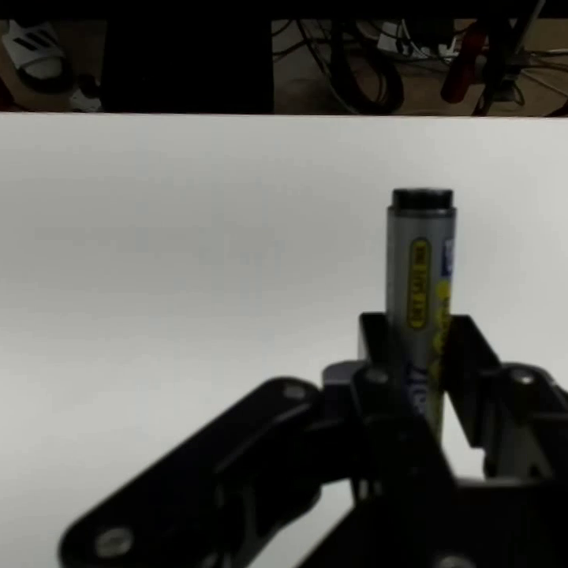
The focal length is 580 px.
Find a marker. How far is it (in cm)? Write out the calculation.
Location: (423, 211)
Opposite edges: (385, 312), (449, 313)
Span in pixels = sqrt((449 - 385)^2 + (313 - 312)^2) = 64 px
Real span: about 1.8 cm
Depth = focal length * real span / span in pixels = 580 * 1.8 / 64 = 16.3 cm
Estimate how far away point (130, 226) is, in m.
0.388
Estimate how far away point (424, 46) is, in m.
1.362
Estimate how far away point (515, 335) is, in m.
0.374
